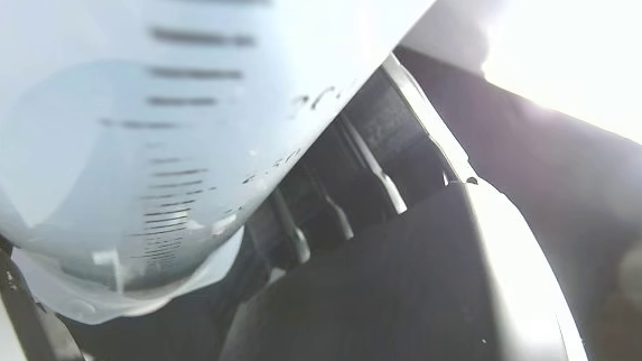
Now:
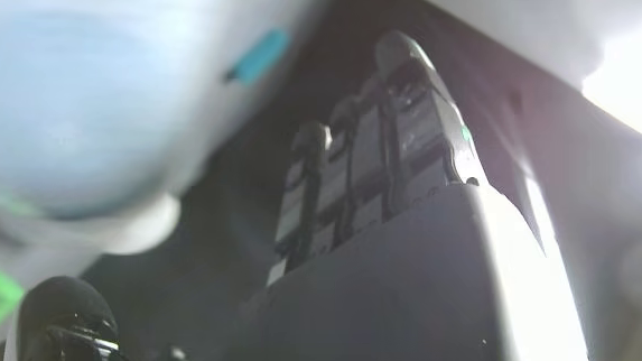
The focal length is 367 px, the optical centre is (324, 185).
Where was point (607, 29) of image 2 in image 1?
[482, 12]
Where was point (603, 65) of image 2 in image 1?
[492, 46]
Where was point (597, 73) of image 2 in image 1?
[490, 55]
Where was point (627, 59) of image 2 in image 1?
[510, 36]
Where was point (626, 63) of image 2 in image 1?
[510, 40]
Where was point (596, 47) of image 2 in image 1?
[480, 31]
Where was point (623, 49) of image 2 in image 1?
[502, 28]
